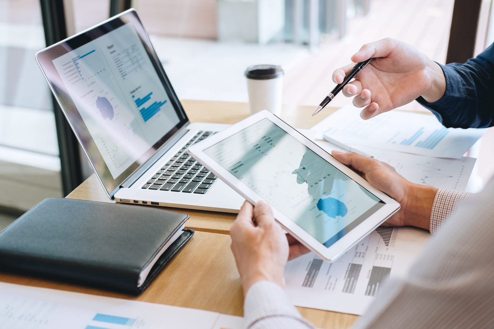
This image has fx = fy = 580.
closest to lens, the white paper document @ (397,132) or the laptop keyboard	the laptop keyboard
